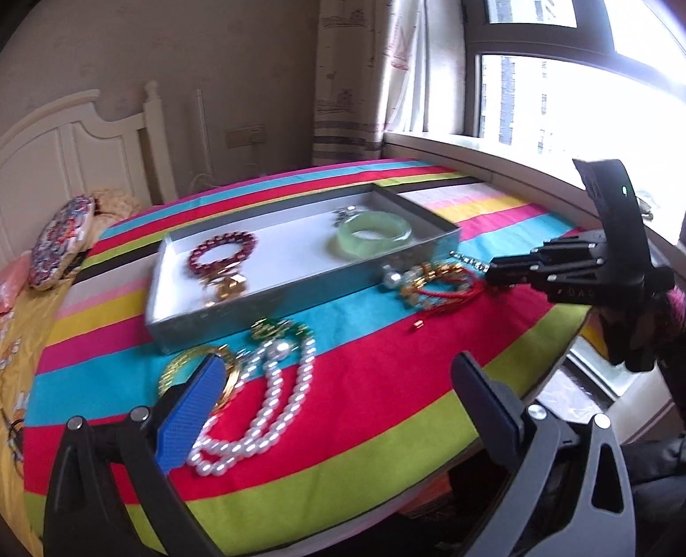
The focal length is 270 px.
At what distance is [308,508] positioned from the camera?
0.097 m

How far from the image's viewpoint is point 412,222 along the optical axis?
0.325 meters

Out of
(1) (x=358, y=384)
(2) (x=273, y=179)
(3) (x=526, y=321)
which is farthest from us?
(2) (x=273, y=179)

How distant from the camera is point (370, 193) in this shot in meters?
0.383

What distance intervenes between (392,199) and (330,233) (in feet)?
0.345

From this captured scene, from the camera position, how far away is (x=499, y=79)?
28.18 inches

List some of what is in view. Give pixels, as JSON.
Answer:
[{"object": "pearl necklace", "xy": [269, 399]}]

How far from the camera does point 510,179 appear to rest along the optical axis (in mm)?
483

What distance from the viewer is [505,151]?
1.915 feet

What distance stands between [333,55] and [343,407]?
1096 millimetres

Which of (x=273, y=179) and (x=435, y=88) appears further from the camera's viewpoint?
(x=435, y=88)

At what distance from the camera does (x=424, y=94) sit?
787mm

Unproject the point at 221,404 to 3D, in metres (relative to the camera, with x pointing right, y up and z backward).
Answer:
(-0.073, -0.076, -0.140)

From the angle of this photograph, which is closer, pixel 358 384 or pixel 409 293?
pixel 358 384

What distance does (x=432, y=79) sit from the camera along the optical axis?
760 mm

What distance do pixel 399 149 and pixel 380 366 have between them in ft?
2.551

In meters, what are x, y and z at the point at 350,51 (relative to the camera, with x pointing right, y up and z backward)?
(0.030, 0.831, -0.745)

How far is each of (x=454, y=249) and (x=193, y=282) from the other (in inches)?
10.59
